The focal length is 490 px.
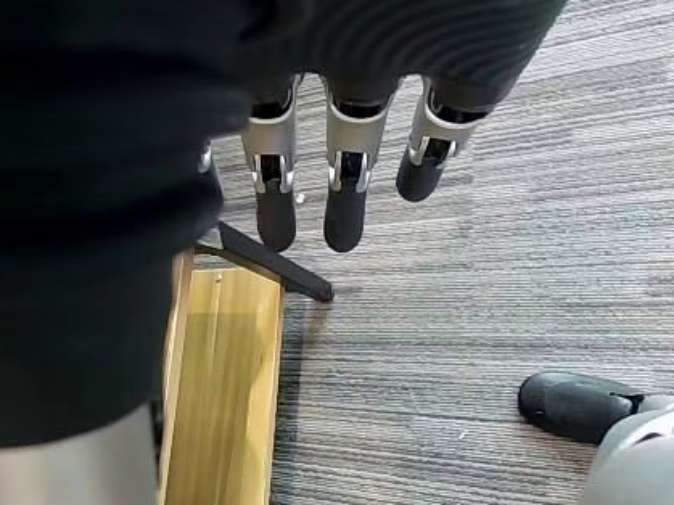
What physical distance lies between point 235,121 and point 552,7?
0.159 ft

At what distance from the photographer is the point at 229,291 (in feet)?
1.965

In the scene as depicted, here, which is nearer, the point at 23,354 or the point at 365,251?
the point at 23,354

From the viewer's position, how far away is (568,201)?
1.875 feet

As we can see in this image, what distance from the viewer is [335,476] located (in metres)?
0.597

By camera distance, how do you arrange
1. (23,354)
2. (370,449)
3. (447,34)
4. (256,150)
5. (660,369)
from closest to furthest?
1. (23,354)
2. (447,34)
3. (256,150)
4. (660,369)
5. (370,449)

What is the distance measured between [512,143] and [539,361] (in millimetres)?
262

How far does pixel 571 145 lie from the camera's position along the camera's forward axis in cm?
58.5

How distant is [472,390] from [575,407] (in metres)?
0.105

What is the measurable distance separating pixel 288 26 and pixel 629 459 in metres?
0.179

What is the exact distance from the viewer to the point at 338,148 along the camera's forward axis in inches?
5.41

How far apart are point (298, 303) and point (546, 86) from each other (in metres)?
0.418

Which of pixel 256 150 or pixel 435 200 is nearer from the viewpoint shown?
pixel 256 150

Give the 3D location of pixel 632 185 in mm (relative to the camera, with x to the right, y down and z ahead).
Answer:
(323, -73, 551)

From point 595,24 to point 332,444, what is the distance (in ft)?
1.993

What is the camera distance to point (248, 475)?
1.754ft

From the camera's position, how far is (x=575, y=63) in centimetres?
60.8

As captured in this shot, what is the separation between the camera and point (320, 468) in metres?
0.606

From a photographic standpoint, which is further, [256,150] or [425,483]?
[425,483]

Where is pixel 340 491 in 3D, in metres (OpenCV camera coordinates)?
(0.003, 0.293, 0.591)

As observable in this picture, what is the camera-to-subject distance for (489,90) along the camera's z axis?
0.307 feet

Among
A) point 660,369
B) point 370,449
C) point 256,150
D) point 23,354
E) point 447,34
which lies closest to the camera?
point 23,354

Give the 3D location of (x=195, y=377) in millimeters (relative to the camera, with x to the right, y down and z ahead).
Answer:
(-174, 152, 585)
